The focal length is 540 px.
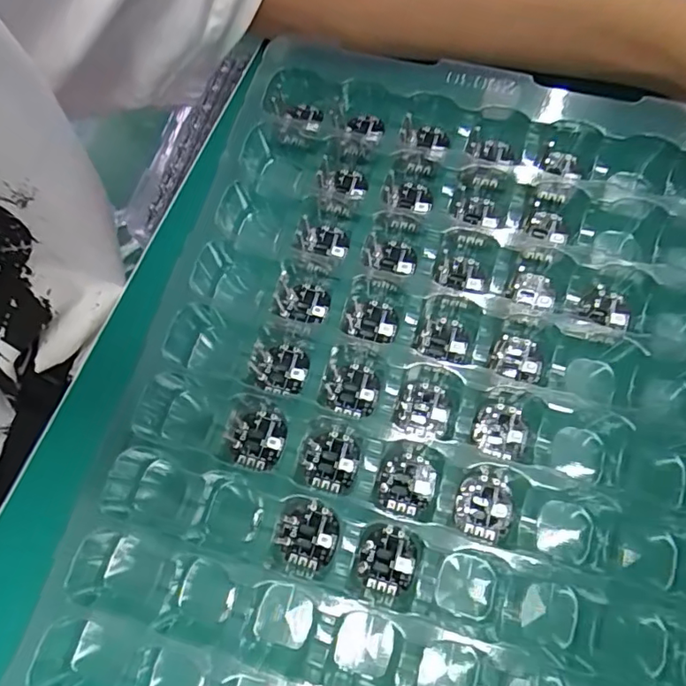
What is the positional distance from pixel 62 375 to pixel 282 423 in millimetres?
201

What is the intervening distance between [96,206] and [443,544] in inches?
9.19

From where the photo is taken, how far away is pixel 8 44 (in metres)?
0.206

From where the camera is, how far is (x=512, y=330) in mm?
236

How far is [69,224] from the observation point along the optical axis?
0.284 metres

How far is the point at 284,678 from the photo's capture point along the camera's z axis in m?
0.204

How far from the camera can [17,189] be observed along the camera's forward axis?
0.261 metres

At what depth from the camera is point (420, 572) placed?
0.698 ft

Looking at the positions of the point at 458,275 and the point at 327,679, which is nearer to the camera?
the point at 327,679

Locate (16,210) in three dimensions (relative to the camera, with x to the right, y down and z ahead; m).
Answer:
(-0.163, -0.066, 0.272)

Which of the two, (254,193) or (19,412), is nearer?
(254,193)

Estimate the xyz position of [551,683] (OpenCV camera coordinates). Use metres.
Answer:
(0.077, 0.126, 0.201)

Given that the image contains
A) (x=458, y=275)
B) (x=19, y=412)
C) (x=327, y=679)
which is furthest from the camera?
(x=19, y=412)

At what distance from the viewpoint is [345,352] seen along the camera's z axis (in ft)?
0.775

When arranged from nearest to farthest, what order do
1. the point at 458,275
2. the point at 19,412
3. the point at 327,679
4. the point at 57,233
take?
the point at 327,679 → the point at 458,275 → the point at 57,233 → the point at 19,412

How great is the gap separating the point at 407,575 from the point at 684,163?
0.699ft

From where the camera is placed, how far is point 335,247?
253mm

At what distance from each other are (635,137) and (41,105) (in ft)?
0.837

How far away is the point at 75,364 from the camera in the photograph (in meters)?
0.367

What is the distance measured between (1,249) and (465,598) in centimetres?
28.7

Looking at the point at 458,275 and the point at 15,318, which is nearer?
the point at 458,275

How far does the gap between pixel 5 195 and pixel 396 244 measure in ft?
0.623

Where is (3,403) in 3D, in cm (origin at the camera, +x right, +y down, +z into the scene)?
(-19.9, 3.6, 31.9)
